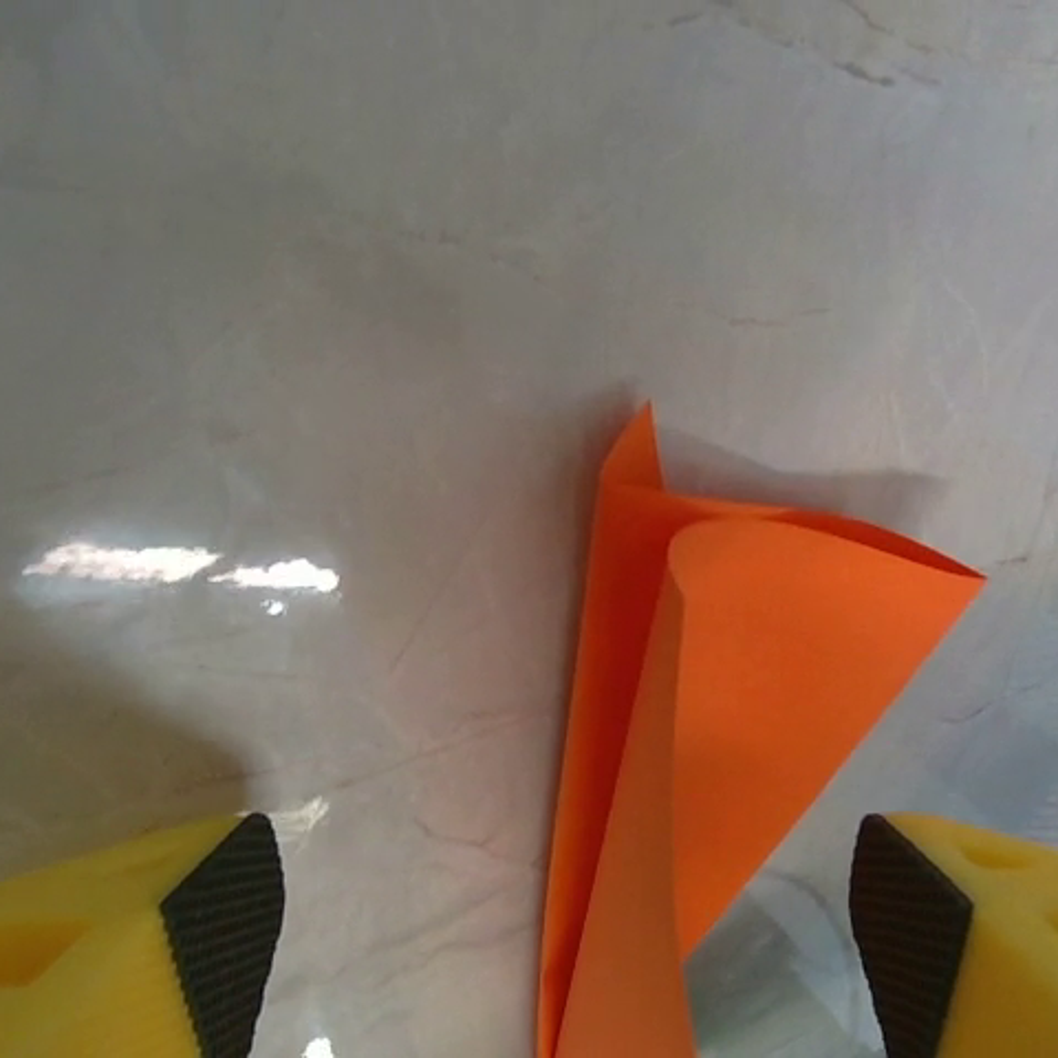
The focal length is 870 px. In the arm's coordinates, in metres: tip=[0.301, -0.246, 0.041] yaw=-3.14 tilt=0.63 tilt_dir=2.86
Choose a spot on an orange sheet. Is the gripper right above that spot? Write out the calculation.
Orange sheet: at (752, 633)
Where the gripper would land: (457, 728)
Gap right in the picture ≈ 0.042 m
Gap up in the picture ≈ 0.000 m
Picture right, in the arm's axes = (cos(yaw), sin(yaw)) = (cos(-3.14), sin(-3.14)) = (-1.000, -0.002)
Picture up, in the arm's axes = (-sin(yaw), cos(yaw)) = (0.002, -1.000)
Move = gap right × picture right + gap up × picture up = 0.042 × (-1.000, -0.002) + 0.000 × (0.002, -1.000) = (-0.042, 0.000) m
New position = tip + move = (0.301, -0.246) + (-0.042, 0.000) = (0.259, -0.246) m
Length of the move = √((-0.042)² + 0.000²) = 0.042 m
Lined up (within 0.02 m)? 0.042 ≥ 0.02, so no
